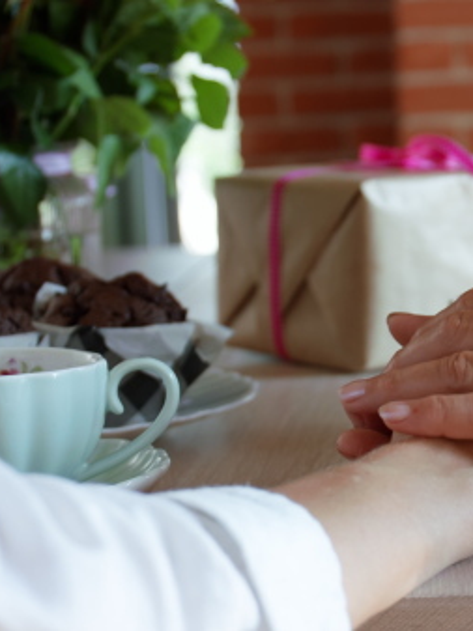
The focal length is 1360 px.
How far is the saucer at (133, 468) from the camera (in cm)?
77.0
